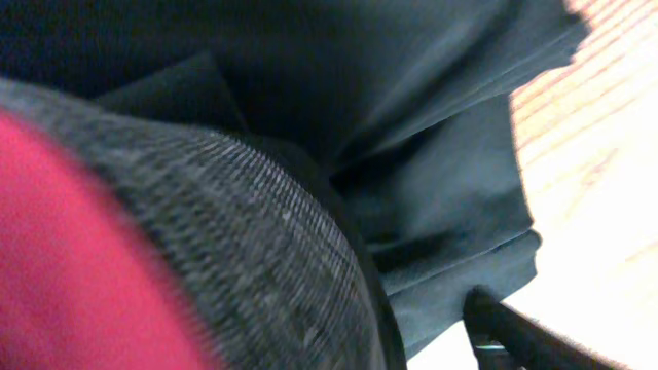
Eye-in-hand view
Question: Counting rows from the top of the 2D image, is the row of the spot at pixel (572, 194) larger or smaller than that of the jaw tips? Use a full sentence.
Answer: The row number is smaller for the spot at pixel (572, 194).

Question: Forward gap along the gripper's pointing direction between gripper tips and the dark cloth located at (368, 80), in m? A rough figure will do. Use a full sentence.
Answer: Moving straight along its axis, the tool tip reaches the level of the dark cloth located at (368, 80) after 0.05 m.

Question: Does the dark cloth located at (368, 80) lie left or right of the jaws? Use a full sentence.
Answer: The lateral correction needed for the dark cloth located at (368, 80) is to the right.

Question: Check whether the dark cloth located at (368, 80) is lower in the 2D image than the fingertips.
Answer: No.

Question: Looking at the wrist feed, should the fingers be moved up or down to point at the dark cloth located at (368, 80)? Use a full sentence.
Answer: To line up on the dark cloth located at (368, 80), the camera view shows the gripper should go up.

